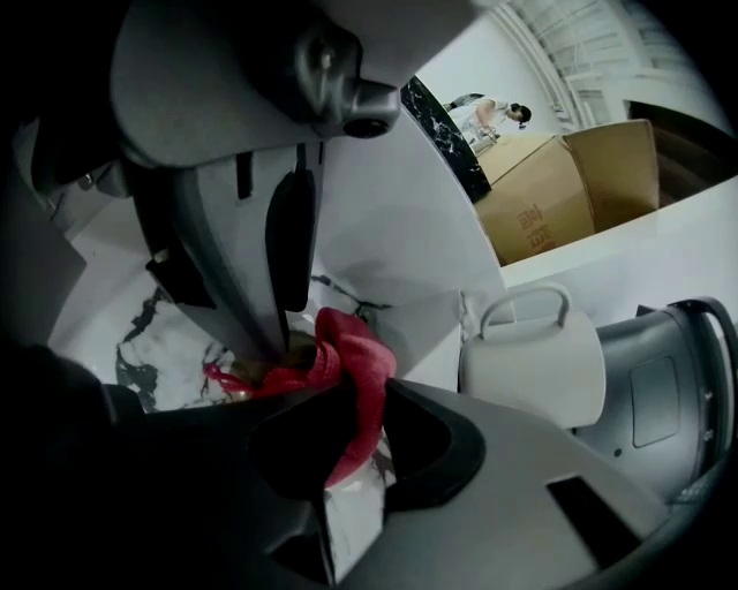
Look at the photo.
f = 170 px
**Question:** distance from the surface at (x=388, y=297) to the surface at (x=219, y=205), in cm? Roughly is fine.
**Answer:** Looks like 19 centimeters.

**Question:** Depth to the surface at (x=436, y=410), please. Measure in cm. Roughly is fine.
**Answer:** Roughly 6 centimeters from the viewpoint.

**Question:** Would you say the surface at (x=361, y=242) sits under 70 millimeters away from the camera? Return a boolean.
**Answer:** false

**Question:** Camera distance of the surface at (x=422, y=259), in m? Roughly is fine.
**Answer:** Its depth is about 0.15 meters.

